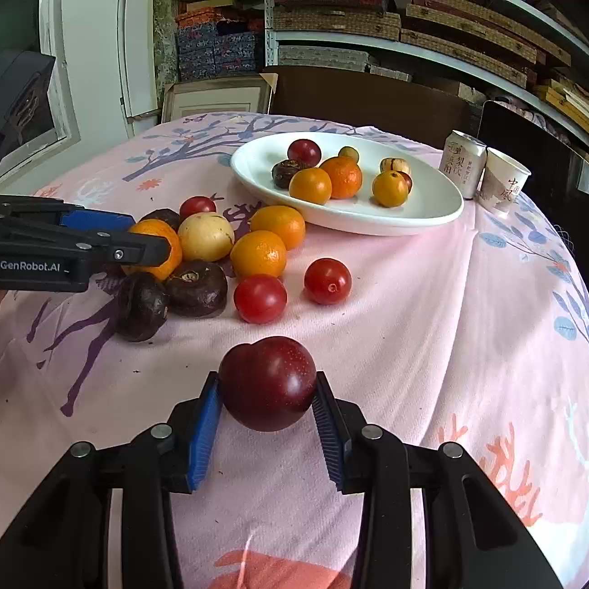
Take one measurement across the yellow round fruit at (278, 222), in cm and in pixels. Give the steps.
Actual span ≈ 3.9 cm
Opposite edges: (256, 211), (304, 236)
Apparent span = sqrt((304 - 256)^2 + (236 - 211)^2) = 54 px
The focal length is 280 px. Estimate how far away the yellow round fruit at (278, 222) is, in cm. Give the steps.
Distance = focal length * actual span / apparent span = 280 * 3.9 / 54 = 20.2 cm
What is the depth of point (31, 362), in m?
0.143
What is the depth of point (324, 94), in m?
0.882
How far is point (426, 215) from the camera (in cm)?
23.8
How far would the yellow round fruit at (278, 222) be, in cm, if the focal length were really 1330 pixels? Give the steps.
Distance = focal length * actual span / apparent span = 1330 * 3.9 / 54 = 96.1 cm
